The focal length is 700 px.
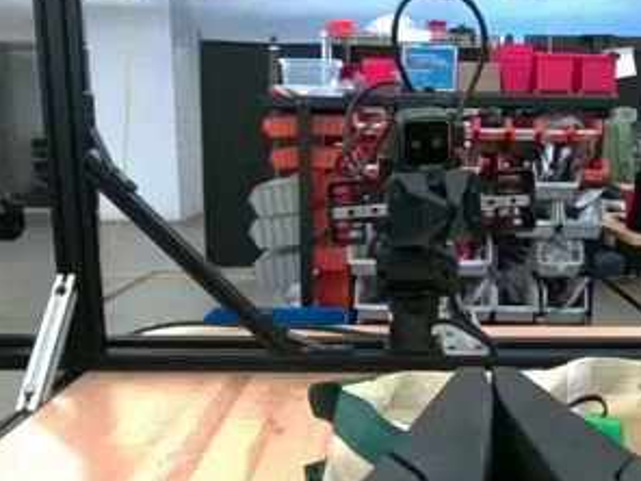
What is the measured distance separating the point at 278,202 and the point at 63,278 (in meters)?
2.02

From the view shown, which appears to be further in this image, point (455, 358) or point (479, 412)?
point (455, 358)

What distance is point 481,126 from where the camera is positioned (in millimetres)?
2322

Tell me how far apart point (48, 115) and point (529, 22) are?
475.4 cm

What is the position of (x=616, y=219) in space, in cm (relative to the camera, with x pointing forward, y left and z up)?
(229.0, -100.7, 7.1)

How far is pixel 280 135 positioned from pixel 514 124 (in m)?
0.83

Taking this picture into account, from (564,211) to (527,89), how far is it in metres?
0.42

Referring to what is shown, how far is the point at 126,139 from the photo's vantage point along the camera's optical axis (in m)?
5.39

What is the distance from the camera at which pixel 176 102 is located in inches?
211.33

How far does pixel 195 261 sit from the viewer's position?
0.76m

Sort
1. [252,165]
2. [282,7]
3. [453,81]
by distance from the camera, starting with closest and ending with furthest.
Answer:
[453,81], [252,165], [282,7]

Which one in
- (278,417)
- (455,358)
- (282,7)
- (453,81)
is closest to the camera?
(278,417)

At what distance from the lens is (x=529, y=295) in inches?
91.92

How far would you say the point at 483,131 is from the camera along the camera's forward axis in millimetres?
2315

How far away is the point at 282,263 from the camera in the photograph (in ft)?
9.64

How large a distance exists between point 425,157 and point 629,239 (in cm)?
171.8

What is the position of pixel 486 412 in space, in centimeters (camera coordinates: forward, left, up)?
(8.4, -2.1, -2.1)

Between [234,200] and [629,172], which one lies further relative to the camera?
[234,200]

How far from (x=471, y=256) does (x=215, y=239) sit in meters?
2.76

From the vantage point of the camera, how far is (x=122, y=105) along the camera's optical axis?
5.38m

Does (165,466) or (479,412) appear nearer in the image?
(479,412)

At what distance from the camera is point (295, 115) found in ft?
8.33

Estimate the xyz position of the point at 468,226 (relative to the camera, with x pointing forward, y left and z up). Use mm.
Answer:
(605, -131, 12)
